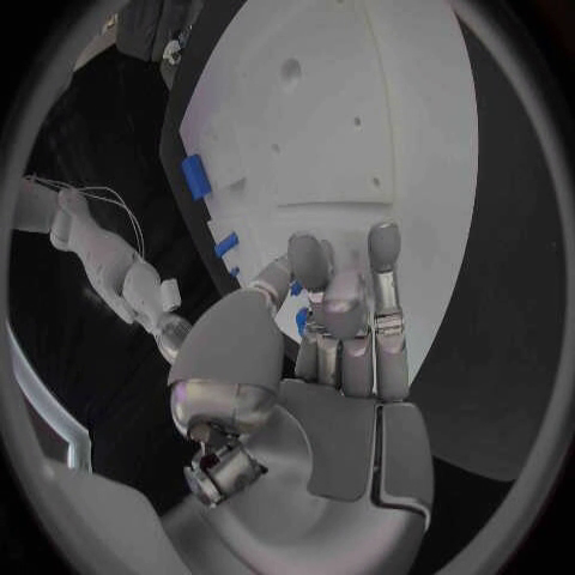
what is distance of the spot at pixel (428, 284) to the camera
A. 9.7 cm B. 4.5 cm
A
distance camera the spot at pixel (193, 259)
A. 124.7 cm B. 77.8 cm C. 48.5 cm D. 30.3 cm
A
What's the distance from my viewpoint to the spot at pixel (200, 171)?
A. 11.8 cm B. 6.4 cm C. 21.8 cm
C
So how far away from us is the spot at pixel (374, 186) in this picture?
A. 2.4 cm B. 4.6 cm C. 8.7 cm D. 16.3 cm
C
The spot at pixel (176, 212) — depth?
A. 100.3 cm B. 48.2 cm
A
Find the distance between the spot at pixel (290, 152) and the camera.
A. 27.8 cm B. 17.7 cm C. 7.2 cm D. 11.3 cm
D
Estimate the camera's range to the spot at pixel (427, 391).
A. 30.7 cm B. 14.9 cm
B
